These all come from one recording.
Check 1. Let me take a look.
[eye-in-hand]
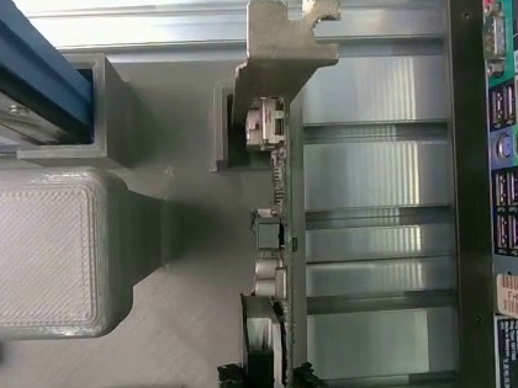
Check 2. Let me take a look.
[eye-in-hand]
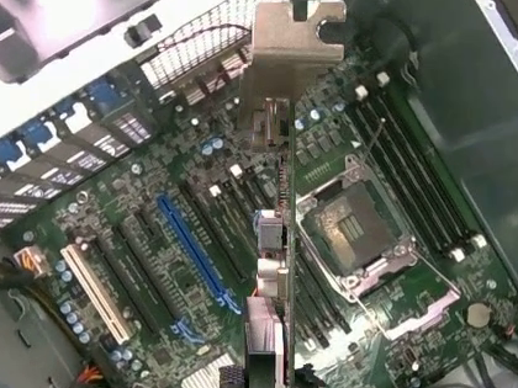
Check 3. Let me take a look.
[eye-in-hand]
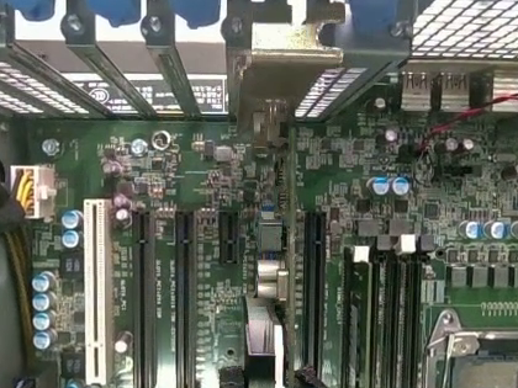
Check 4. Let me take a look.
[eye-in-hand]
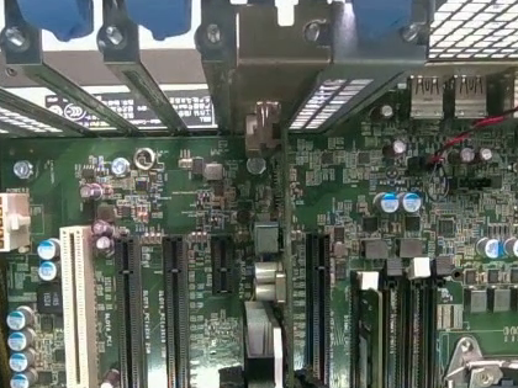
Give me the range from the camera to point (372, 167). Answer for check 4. 214 mm.
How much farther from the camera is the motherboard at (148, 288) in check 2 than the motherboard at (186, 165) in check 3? 141 mm.
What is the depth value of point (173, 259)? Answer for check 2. 380 mm.
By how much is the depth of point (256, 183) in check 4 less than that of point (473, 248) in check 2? 165 mm.
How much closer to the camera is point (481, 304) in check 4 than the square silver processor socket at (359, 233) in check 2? 180 mm.
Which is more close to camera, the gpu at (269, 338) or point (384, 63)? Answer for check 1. The gpu at (269, 338).
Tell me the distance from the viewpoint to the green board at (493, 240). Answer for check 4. 207 mm.
